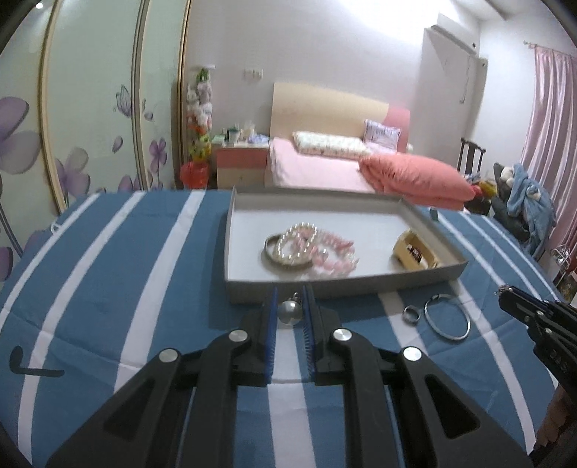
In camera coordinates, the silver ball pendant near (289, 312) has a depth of 11.9 centimeters.
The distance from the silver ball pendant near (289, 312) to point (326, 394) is 9.3 centimeters.
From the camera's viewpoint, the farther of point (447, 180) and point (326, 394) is point (447, 180).
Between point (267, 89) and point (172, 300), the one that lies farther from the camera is point (267, 89).
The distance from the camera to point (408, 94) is 190.2 centimeters.
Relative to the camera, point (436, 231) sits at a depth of 32.4 centimeters.
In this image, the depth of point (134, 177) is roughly 119.6 centimeters.
